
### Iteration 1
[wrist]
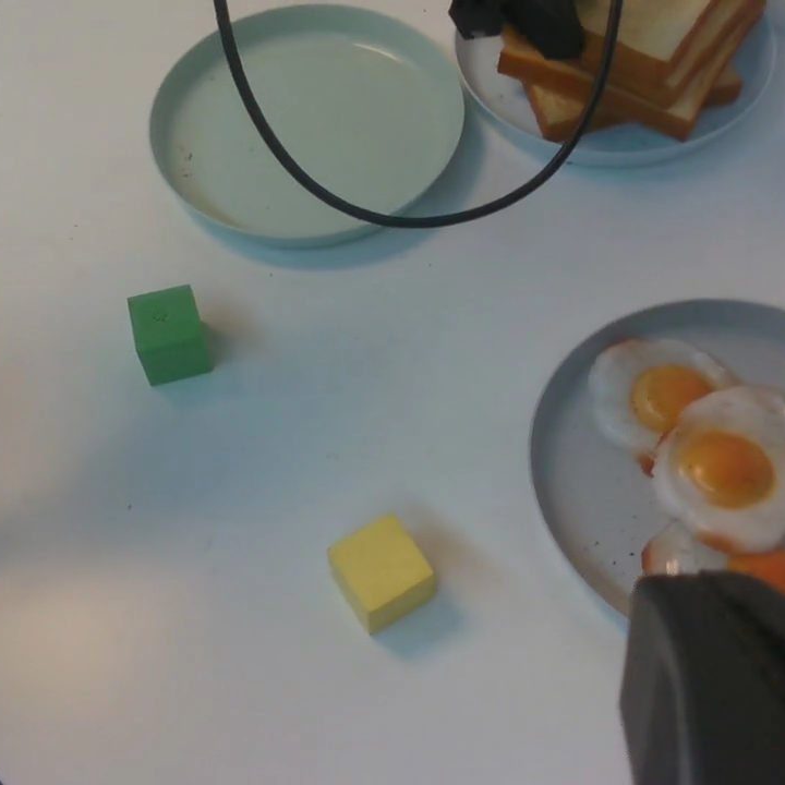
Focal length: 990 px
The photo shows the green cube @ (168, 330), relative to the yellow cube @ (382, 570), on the left.
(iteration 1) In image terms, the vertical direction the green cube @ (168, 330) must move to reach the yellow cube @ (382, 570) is down.

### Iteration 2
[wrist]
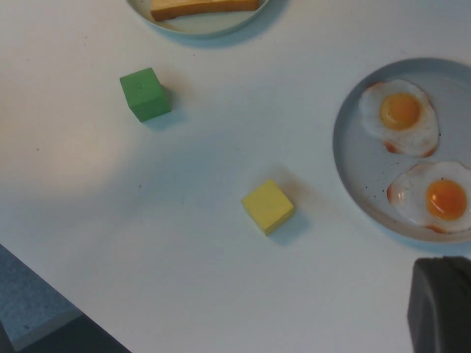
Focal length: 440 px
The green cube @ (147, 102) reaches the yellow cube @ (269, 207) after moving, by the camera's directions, 12 centimeters to the right, 10 centimeters down and 4 centimeters back.
